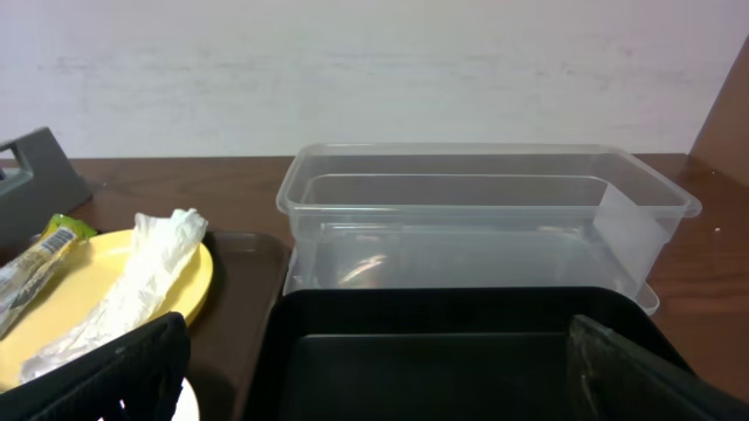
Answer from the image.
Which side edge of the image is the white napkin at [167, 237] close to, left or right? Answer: Left.
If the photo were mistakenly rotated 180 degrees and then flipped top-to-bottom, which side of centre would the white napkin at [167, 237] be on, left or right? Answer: Right.
